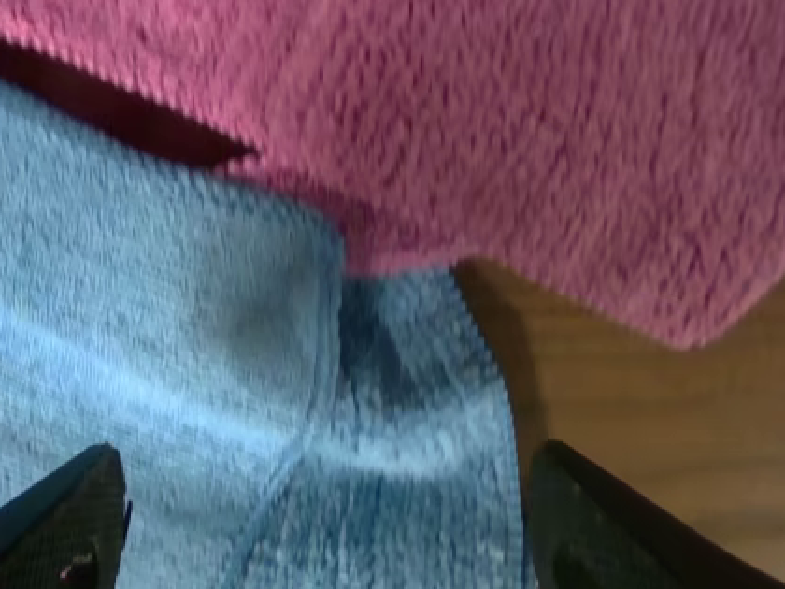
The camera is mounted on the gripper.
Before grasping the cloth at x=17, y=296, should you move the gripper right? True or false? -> false
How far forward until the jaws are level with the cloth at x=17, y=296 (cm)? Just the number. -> 4.7
